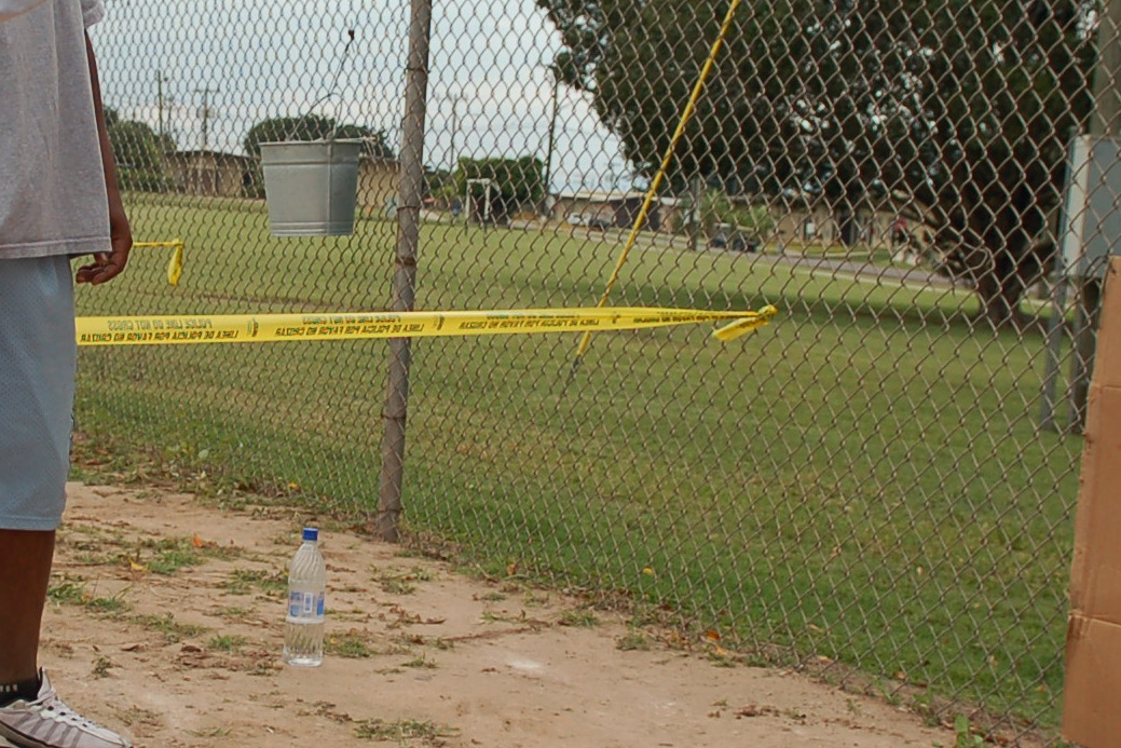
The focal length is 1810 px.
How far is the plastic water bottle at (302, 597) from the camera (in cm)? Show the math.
Edge pixels: (309, 527), (302, 666)
Physical size ≈ 37.0 cm
Size in pixels = √((309 − 302)² + (666 − 527)²) = 139 px
Depth = focal length × physical size ÷ size in pixels = 1810 × 37.0 ÷ 139 = 481.8 cm
